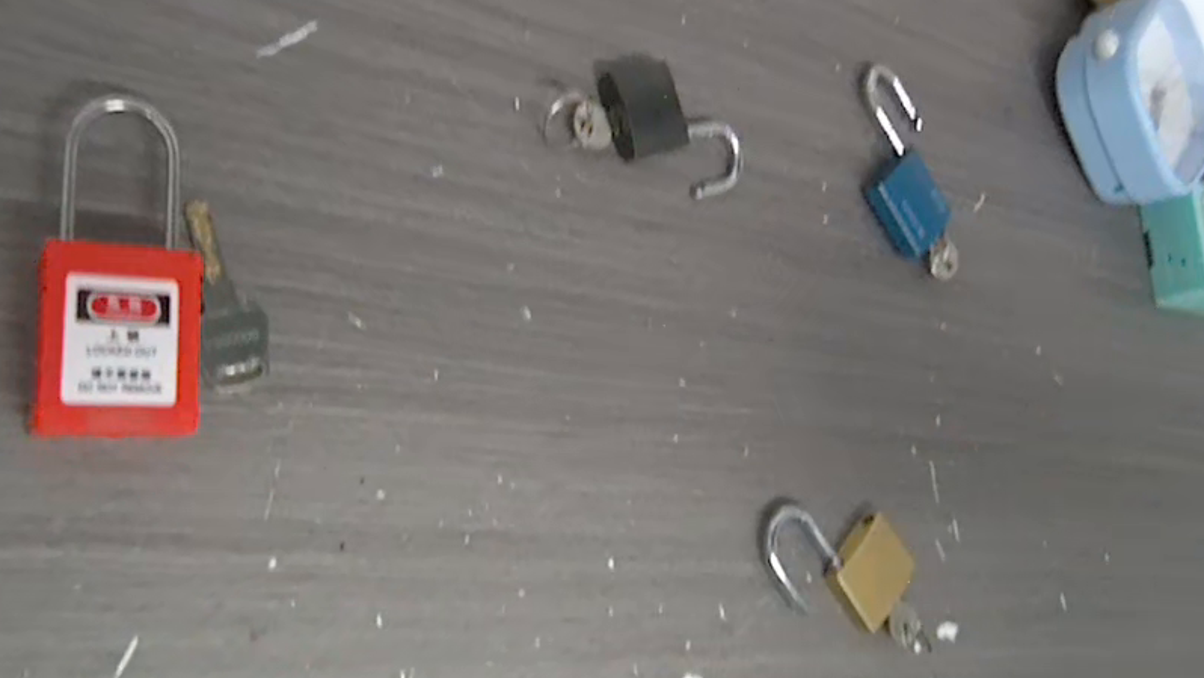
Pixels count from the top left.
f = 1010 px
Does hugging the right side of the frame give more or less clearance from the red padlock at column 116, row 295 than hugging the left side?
more
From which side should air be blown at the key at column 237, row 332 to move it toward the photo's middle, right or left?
left
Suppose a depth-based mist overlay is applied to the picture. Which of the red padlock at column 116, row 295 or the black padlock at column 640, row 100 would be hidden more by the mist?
the black padlock
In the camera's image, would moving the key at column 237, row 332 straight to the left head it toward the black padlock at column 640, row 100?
no
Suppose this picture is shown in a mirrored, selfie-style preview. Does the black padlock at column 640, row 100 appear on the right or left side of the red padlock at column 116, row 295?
left
